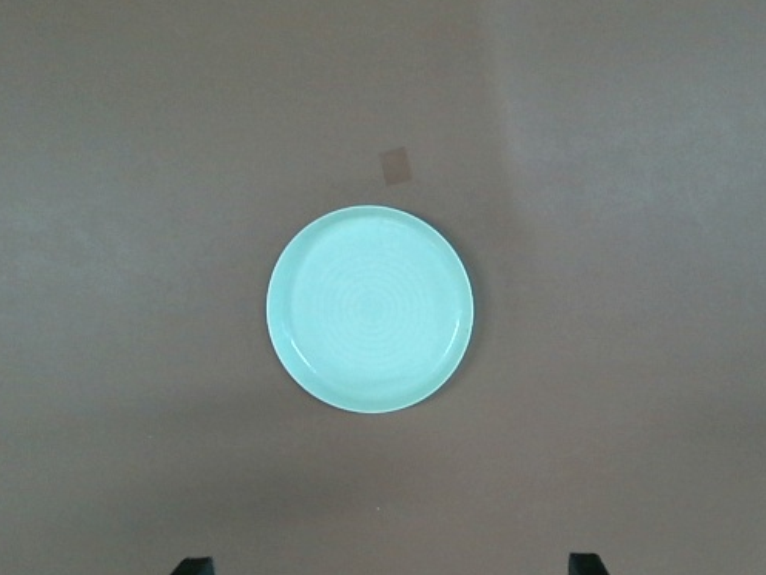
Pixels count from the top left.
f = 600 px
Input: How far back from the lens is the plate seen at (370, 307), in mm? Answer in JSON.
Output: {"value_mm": 548}
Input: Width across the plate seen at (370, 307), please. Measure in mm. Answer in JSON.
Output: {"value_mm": 187}
